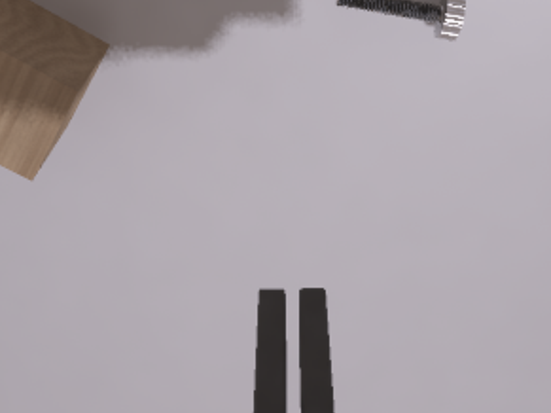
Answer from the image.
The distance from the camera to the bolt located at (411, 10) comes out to 22 cm.
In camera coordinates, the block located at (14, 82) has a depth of 21 cm.
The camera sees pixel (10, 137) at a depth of 22 cm.
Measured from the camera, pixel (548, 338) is 30 cm away.
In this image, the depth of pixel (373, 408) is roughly 33 cm.
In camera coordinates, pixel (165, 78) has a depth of 25 cm.
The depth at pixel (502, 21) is 23 cm.
